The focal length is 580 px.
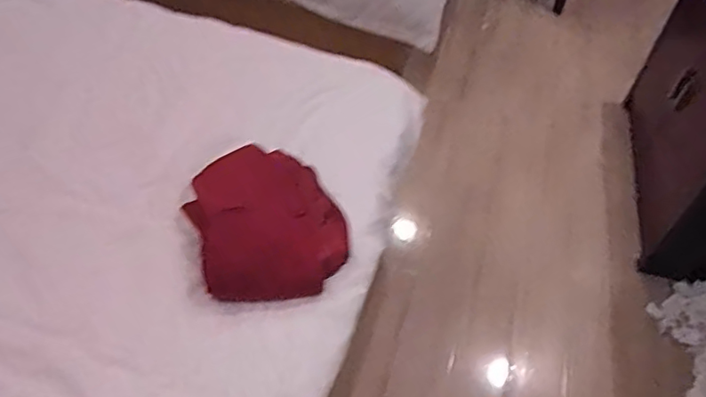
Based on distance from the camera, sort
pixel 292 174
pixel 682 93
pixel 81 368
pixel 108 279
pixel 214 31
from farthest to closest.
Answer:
pixel 682 93 > pixel 214 31 > pixel 292 174 > pixel 108 279 > pixel 81 368

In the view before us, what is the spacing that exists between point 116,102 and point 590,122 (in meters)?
1.69

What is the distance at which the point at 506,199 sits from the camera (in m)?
2.07

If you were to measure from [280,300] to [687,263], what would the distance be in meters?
1.32

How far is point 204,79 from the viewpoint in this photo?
4.776 ft

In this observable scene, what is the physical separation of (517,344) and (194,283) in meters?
0.98

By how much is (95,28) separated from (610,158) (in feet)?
5.70

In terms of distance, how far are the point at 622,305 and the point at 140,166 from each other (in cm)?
144.6

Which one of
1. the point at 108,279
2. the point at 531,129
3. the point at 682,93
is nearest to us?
the point at 108,279

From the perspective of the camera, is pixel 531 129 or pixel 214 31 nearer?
pixel 214 31

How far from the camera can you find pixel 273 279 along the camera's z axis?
106.7 cm

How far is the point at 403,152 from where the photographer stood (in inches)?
55.64

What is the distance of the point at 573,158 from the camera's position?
2.10 metres

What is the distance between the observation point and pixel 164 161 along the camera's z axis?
4.209 ft

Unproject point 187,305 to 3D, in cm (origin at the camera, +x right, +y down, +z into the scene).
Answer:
(-29.5, 19.1, 103.0)

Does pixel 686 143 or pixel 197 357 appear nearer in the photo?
pixel 197 357

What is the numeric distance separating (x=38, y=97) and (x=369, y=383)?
1119 mm

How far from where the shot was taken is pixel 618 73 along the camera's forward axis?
7.513 ft

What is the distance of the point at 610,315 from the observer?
1.77 metres

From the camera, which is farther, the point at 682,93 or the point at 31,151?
the point at 682,93

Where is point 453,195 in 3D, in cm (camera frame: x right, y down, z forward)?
(37.4, -1.2, 214.3)

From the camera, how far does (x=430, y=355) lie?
1705 millimetres

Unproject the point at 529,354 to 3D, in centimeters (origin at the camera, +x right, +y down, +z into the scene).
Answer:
(49.2, 43.5, 161.3)
